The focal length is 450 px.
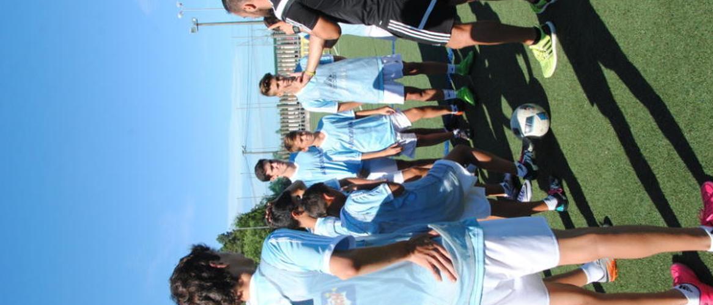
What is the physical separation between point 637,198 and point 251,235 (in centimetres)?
2578

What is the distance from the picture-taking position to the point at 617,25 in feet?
12.6

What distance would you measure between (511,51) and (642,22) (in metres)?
2.26

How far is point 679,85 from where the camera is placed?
3.24 meters

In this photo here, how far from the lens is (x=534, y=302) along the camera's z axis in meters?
2.83

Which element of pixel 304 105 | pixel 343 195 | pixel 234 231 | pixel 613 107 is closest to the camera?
pixel 613 107

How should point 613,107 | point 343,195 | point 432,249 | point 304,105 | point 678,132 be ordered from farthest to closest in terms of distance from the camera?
point 304,105
point 343,195
point 613,107
point 678,132
point 432,249

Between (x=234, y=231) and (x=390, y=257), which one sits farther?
(x=234, y=231)

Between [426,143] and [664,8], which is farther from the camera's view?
[426,143]

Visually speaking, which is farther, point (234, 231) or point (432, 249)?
point (234, 231)

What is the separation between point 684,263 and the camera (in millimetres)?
3239

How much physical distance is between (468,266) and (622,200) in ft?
7.00

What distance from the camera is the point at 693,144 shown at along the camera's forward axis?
3.13 metres

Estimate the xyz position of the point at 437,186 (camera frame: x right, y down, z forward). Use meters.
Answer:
(0.71, 0.30, 3.94)

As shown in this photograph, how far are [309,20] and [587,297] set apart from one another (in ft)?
9.04

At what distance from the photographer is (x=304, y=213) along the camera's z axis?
502 cm

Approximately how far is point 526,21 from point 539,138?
1.41m

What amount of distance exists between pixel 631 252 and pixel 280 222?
149 inches

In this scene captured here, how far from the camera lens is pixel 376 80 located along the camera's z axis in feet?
21.7

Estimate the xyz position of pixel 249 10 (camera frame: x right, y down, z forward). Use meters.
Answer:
(-0.85, -1.13, 3.59)

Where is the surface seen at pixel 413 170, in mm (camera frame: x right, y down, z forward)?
(818, 255, 6441)

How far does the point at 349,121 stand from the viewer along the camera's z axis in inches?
268

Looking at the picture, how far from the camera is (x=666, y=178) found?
337cm
